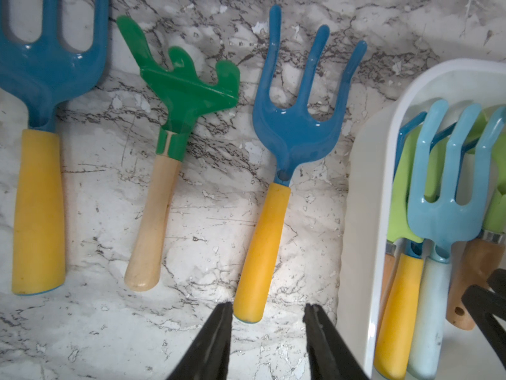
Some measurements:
Sideways adjustment for the blue fork at column 44, row 74?
(A) right by 14.9 cm
(B) left by 14.9 cm
(B) left by 14.9 cm

Tool tip moves 20 cm along its heading. Still short of the blue fork at column 44, row 74 afterwards?
(A) No
(B) Yes
(A) No

in my own camera frame should I move up or down so I'm pointing straight at the blue fork at column 44, row 74
(A) down
(B) up
(B) up

